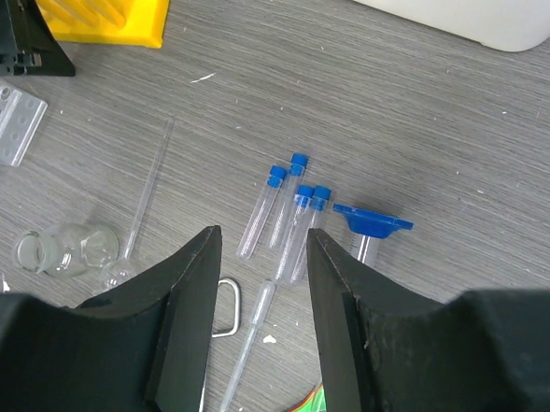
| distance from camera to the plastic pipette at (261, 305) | 304 millimeters. |
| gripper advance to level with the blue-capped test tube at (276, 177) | 124 millimeters. |
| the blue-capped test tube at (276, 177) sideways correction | Right by 9 millimeters. |
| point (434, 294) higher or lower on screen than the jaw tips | Lower. |
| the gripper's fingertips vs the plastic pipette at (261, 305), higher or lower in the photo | Higher. |
